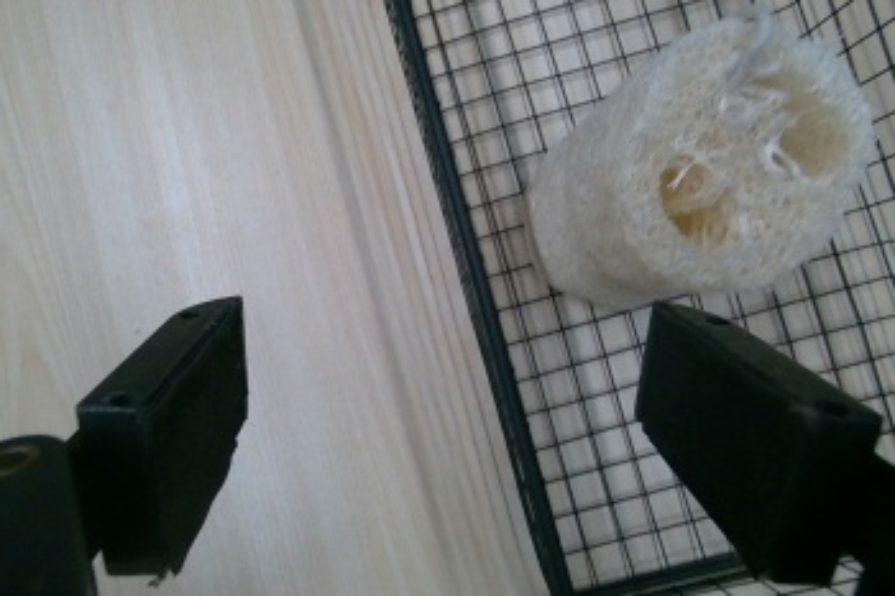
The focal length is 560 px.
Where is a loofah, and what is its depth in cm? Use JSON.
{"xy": [696, 185], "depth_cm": 12.8}
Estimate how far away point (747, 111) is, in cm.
12.4
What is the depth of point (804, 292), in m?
0.201
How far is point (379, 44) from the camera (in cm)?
21.7
